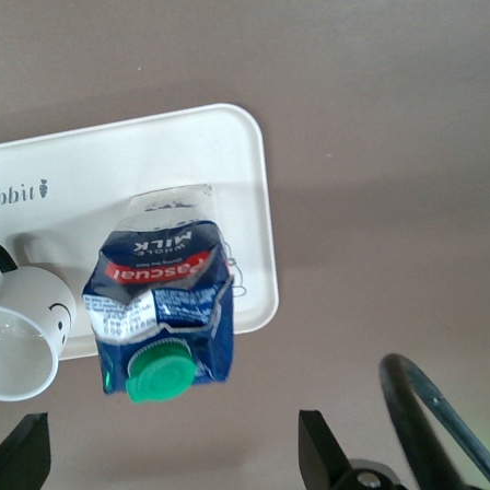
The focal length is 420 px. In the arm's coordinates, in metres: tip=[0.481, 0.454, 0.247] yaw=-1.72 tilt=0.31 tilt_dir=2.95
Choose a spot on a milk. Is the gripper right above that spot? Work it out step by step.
Milk: at (162, 317)
Where the gripper would land: (178, 363)
Error right in the image: about -0.007 m
Error up in the image: about 0.016 m
Image right, in the arm's axes = (cos(yaw), sin(yaw)) = (cos(-1.72), sin(-1.72)) = (-0.149, -0.989)
Image up, in the arm's axes = (-sin(yaw), cos(yaw)) = (0.989, -0.149)
Move = error right * image right + error up * image up = -0.007 * (-0.149, -0.989) + 0.016 * (0.989, -0.149) = (0.017, 0.005) m
Goal = tip + move = (0.481, 0.454) + (0.017, 0.005) = (0.498, 0.459) m
Length of the move = sqrt(0.017^2 + 0.005^2) = 0.018 m
Lined up (within 0.02 m)? 0.018 < 0.02, so yes
